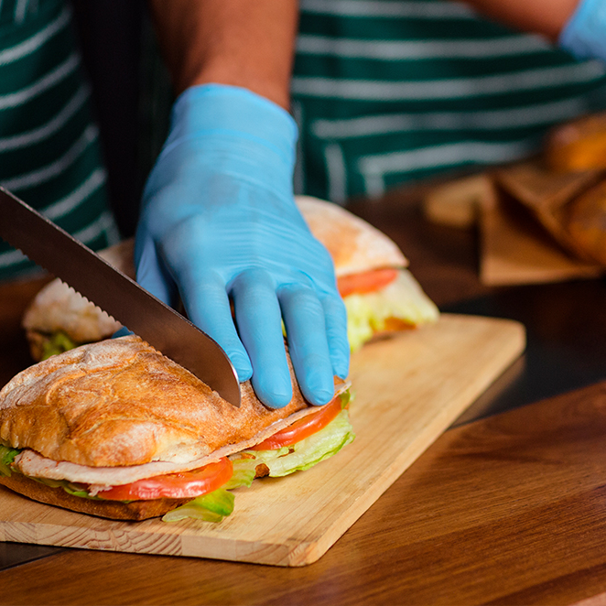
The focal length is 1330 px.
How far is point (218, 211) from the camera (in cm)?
67.3
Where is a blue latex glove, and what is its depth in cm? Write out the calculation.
Location: (242, 243)
Edge pixels: (185, 91), (312, 403)
Span in the image = √((312 - 185)² + (403 - 91)²) = 337 px
Real span ≈ 17.0 cm
Depth = focal length × real span / span in the image = 1330 × 17.0 / 337 = 67.1 cm
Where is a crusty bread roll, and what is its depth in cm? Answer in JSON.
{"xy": [118, 425], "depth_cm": 56.3}
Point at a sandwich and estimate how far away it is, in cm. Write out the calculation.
Location: (329, 223)
Edge pixels: (26, 316), (408, 271)
Span in the image = √((408 - 26)² + (316 - 271)²) = 385 px
Real span ≈ 21.9 cm
Depth = focal length × real span / span in the image = 1330 × 21.9 / 385 = 75.7 cm
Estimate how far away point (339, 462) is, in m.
0.615
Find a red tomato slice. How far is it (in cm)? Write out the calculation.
Location: (174, 483)
Edge pixels: (96, 495), (232, 472)
Span in the image = √((232 - 96)² + (495 - 472)²) = 138 px
Real span ≈ 5.9 cm
Depth = focal length × real span / span in the image = 1330 × 5.9 / 138 = 56.9 cm
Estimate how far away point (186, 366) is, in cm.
60.2
